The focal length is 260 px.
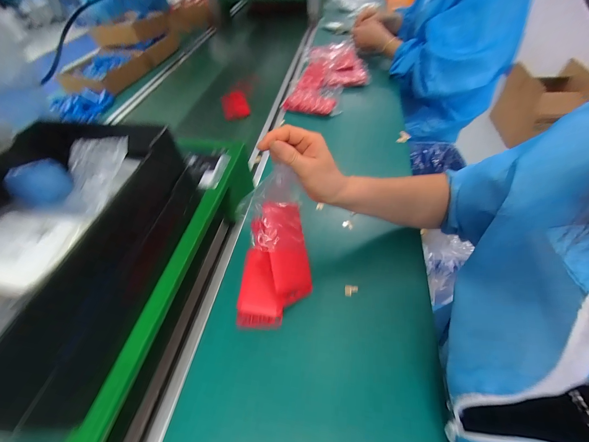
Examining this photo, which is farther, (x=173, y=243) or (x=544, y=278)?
(x=173, y=243)

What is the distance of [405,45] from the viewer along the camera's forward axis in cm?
71.6

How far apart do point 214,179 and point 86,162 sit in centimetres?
15.2

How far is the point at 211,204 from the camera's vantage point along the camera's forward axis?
1.177 feet

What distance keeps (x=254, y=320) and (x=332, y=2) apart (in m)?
1.494

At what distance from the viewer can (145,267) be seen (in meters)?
0.305

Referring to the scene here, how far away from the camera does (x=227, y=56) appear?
3.788ft

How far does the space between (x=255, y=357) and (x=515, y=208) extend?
0.506 metres

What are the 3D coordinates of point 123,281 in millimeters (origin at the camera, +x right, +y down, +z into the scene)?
(-194, 69, 293)

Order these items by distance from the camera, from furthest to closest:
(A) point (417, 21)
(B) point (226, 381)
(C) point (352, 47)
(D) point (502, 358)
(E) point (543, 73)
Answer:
(E) point (543, 73) > (C) point (352, 47) > (A) point (417, 21) > (B) point (226, 381) > (D) point (502, 358)

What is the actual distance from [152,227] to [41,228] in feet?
0.323

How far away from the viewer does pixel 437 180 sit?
367 mm

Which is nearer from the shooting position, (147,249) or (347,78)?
(147,249)

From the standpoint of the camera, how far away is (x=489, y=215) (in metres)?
0.301

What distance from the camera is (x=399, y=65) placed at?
71.9cm

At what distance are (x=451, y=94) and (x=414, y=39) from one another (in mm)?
183

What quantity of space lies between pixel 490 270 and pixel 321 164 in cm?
20.3

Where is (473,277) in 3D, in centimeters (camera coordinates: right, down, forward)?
(18.9, 6.0, 27.3)

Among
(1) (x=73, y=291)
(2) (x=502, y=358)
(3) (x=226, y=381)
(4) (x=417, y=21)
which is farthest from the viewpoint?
(4) (x=417, y=21)

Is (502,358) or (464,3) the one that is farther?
(464,3)

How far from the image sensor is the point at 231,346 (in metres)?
0.534

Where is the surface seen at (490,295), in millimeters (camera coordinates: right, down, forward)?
(189, 72, 249)

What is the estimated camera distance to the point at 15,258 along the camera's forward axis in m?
0.191
